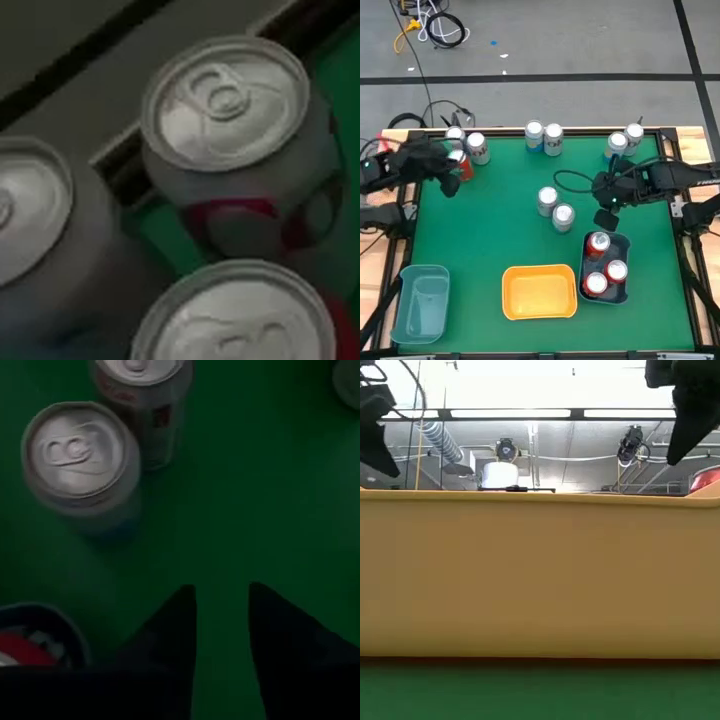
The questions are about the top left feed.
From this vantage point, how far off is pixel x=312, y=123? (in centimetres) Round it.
Roughly 23 cm.
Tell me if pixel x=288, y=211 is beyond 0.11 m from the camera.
yep
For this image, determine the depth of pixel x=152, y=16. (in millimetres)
1760 mm.
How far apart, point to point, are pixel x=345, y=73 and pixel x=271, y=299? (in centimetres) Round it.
Best guess: 22 cm.
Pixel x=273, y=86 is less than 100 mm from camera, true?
nope
